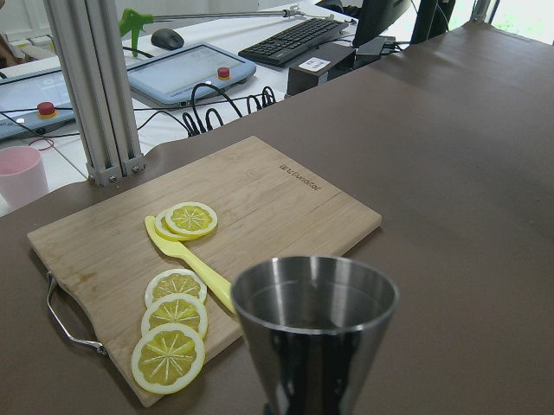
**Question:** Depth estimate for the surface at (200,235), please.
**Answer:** Estimated at 43.8 cm.

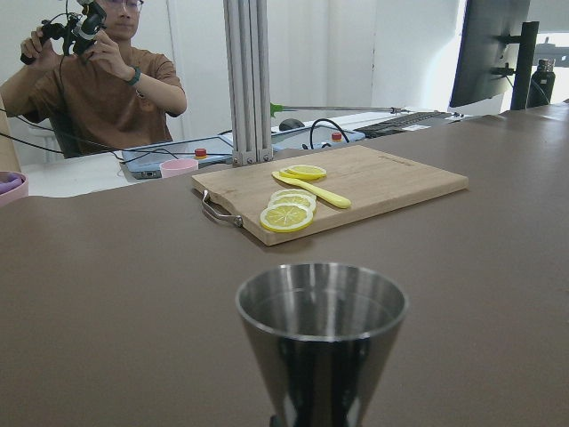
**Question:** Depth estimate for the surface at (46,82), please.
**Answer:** Estimated at 140.0 cm.

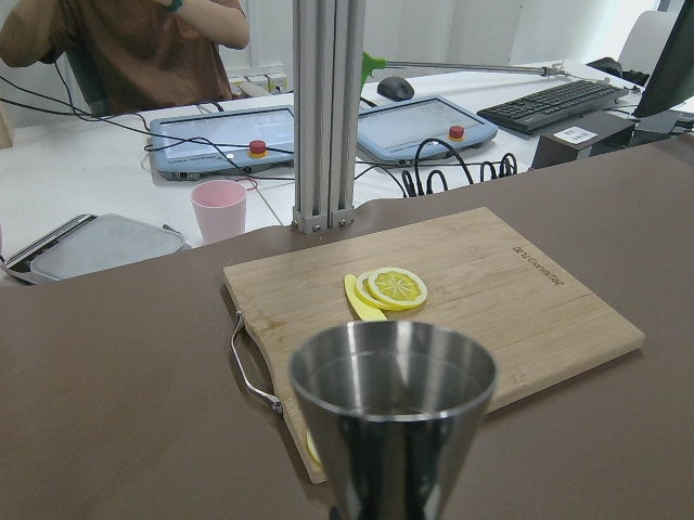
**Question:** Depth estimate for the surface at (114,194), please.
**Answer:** Estimated at 83.3 cm.

